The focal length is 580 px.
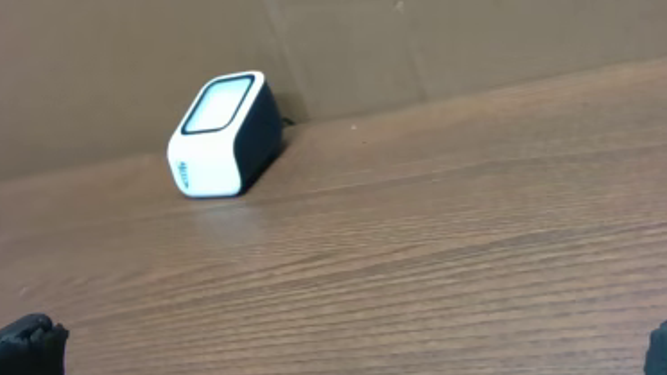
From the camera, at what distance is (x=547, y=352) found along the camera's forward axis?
31.0 centimetres

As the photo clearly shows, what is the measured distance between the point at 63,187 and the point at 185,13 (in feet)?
1.012

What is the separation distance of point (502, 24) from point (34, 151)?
75.3cm

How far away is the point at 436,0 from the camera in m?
0.580

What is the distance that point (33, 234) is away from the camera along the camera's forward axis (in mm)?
706

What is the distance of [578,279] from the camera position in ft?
1.132

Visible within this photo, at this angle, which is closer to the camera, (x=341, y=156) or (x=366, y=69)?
(x=341, y=156)

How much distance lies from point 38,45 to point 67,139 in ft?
0.494

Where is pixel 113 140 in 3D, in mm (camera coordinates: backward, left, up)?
(-862, 318, 70)

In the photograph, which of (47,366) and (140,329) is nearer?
(47,366)

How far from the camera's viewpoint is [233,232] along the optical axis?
54.1 cm

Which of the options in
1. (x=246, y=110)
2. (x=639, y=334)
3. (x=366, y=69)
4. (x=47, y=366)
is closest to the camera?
(x=47, y=366)

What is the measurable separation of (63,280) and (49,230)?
0.146 meters

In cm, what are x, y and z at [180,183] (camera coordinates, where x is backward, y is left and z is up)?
(-62.3, 15.9, 0.5)

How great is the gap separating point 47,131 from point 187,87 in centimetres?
29.6

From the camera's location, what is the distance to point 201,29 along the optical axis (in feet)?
2.276

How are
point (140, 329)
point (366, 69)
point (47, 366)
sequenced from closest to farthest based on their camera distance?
point (47, 366)
point (140, 329)
point (366, 69)

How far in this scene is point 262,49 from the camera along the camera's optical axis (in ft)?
2.234

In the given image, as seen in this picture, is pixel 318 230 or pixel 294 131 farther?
pixel 294 131

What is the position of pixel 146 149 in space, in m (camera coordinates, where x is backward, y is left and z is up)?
(-0.845, 0.266, 0.056)

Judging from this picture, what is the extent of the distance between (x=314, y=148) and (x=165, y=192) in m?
0.179

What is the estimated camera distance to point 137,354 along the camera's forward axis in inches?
17.23

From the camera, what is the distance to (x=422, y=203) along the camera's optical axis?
0.472 m
